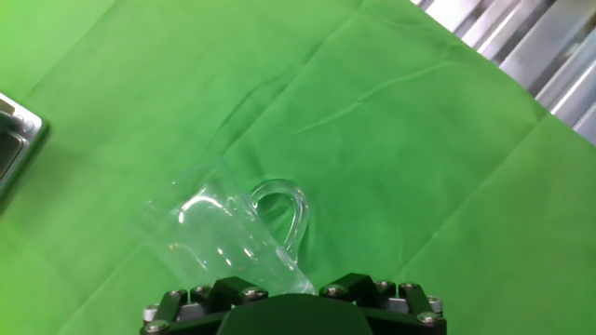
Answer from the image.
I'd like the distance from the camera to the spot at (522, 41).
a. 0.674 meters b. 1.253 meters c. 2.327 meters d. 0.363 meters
d
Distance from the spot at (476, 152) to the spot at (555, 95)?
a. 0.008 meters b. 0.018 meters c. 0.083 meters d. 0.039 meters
c
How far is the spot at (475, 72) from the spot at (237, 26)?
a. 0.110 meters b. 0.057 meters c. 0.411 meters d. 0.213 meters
d
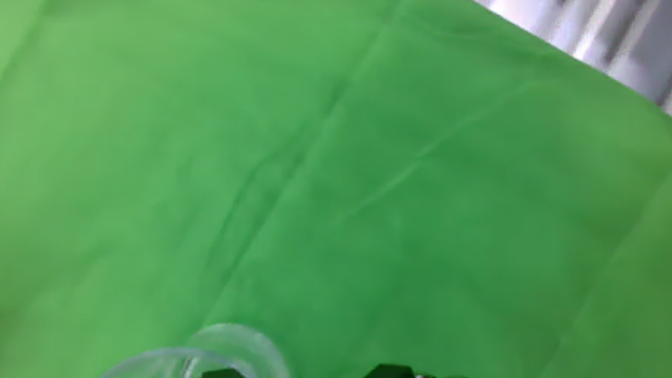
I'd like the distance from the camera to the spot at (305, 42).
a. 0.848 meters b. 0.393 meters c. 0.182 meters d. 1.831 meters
b
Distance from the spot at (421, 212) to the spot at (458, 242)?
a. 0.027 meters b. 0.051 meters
a
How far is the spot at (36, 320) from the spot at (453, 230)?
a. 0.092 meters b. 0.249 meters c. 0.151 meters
b
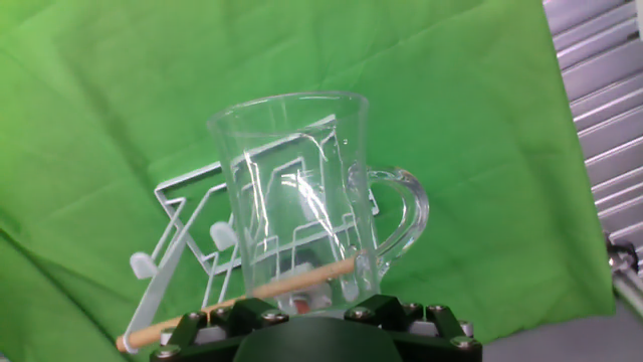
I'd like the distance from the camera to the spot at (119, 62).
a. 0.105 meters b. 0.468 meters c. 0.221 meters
b
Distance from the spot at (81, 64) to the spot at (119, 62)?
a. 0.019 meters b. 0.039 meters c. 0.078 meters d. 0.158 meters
b
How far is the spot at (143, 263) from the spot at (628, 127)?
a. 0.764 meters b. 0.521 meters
b
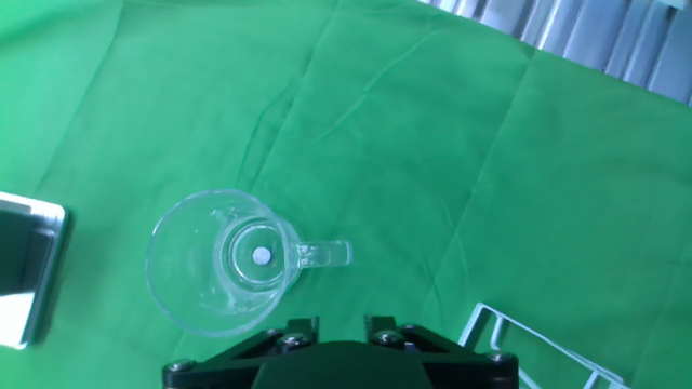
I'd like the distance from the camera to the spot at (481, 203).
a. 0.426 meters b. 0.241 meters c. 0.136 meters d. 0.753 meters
a
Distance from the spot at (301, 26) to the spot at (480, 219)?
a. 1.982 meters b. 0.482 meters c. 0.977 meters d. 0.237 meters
d
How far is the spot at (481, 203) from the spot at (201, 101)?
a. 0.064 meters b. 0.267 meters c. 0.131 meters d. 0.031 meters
b
